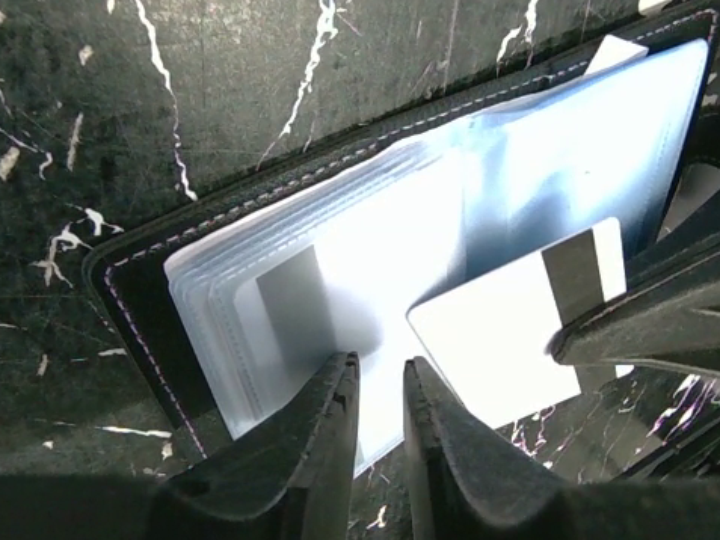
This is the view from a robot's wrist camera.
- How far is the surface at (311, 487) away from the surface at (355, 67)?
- 7.4 cm.
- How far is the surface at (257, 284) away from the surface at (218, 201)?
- 1.8 cm.
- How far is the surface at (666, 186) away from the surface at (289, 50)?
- 12.8 cm.
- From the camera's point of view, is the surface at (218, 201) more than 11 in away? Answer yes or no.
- No.
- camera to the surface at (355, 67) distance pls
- 11.9 cm.
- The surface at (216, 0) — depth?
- 9.8 cm.
